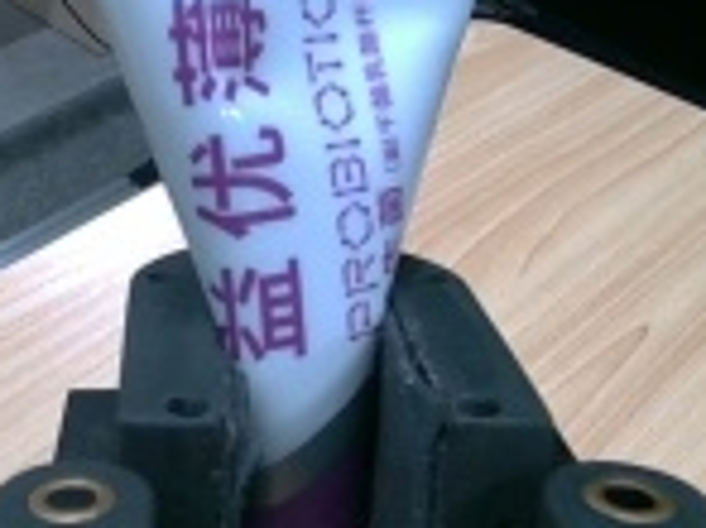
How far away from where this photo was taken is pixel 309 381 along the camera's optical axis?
0.09 metres

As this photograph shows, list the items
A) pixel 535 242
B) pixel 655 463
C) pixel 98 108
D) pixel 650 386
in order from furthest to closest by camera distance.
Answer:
pixel 98 108 → pixel 535 242 → pixel 650 386 → pixel 655 463

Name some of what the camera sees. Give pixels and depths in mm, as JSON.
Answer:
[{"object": "toothpaste tube", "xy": [295, 12], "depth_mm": 79}]

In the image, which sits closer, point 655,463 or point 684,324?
point 655,463

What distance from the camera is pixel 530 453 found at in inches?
3.16

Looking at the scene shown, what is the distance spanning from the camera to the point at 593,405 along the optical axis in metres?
0.35

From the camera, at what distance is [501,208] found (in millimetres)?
427

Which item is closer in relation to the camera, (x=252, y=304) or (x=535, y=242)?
(x=252, y=304)

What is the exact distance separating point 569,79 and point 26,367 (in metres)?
0.28

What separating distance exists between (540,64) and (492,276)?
0.497ft

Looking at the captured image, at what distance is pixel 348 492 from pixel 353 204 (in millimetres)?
26

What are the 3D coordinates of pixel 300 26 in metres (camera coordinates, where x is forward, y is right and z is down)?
(0.079, -0.004, -0.018)

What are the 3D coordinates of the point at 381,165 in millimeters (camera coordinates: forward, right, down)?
(85, 2, -8)

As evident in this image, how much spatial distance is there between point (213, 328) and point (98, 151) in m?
1.37

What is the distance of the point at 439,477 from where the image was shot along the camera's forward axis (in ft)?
0.26

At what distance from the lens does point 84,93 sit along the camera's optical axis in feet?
4.86

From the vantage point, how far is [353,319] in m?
0.09

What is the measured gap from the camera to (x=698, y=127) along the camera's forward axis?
18.70 inches
